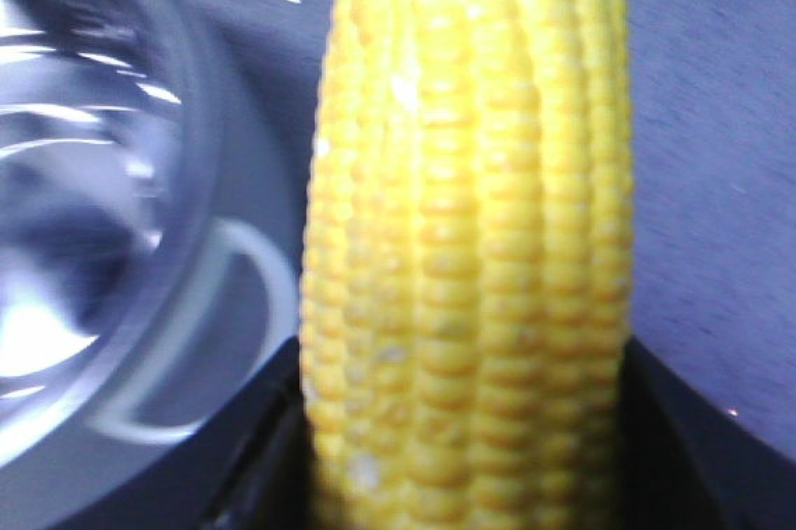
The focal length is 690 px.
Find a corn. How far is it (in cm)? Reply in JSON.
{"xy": [467, 273], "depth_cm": 8.7}
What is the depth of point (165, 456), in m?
0.080
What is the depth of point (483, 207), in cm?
8.8
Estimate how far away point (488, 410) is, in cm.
8.6
